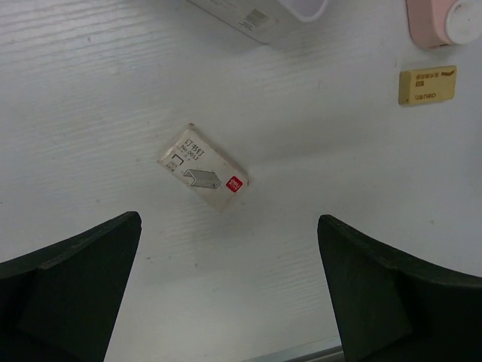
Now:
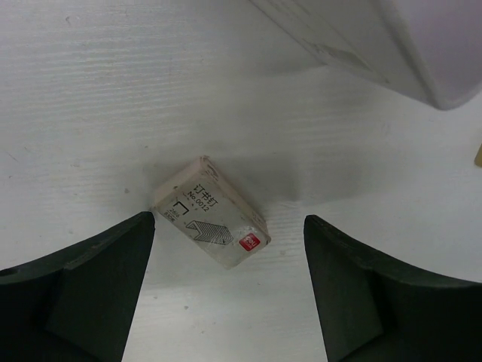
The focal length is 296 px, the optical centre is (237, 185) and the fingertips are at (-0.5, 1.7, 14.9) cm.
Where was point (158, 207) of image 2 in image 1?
[161, 161]
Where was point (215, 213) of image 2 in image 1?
[204, 161]
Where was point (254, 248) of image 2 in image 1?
[238, 189]
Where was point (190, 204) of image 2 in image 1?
[184, 155]
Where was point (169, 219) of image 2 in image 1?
[170, 170]
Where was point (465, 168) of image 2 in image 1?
[392, 108]
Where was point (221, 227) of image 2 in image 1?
[210, 173]
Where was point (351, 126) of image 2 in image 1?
[294, 88]
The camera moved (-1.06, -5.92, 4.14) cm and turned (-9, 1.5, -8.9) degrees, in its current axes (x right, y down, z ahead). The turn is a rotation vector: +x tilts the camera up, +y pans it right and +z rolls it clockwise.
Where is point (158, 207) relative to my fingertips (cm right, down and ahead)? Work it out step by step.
Same point in image 1: (161, 161)
Lens distortion: small
Without the rotation = (161, 161) rotated by (9, -1.5, 8.9) degrees = (159, 100)
Shift in y = 100 - 207 = -107 px
Pixels from centre = 100 - 185 = -85 px
Depth = (focal length * move down - pixels from centre * move ahead) / shift = (296 * (-5.92) - (-85) * 4.14) / (-107) = (-1752.32 - (-351.9)) / (-107) = -1400.42 / (-107) = 13.1 cm
Right of the camera = (x - centre x) * depth / focal length = (158 - 237) * 13.1 / 296 = -3.5 cm
Down from the camera = (y - centre y) * depth / focal length = (207 - 185) * 13.1 / 296 = 1.0 cm
Offset = (right, down, depth) - fingertips = (-3.5, 1.0, 13.1) - (-0.5, 1.7, 14.9) = (-3.0, -0.7, -1.8) cm
Between the fingers? no
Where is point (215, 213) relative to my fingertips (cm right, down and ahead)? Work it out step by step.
Same point in image 1: (204, 161)
Lens distortion: small
Without the rotation = (204, 161) rotated by (9, -1.5, 8.9) degrees = (203, 108)
Shift in y = 108 - 213 = -105 px
Pixels from centre = 108 - 185 = -77 px
Depth = (focal length * move down - pixels from centre * move ahead) / shift = (296 * (-5.92) - (-77) * 4.14) / (-105) = (-1752.32 - (-318.78)) / (-105) = -1433.54 / (-105) = 13.7 cm
Right of the camera = (x - centre x) * depth / focal length = (215 - 237) * 13.7 / 296 = -1.0 cm
Down from the camera = (y - centre y) * depth / focal length = (213 - 185) * 13.7 / 296 = 1.3 cm
Offset = (right, down, depth) - fingertips = (-1.0, 1.3, 13.7) - (-0.5, 1.7, 14.9) = (-0.5, -0.4, -1.2) cm
Between the fingers? maybe
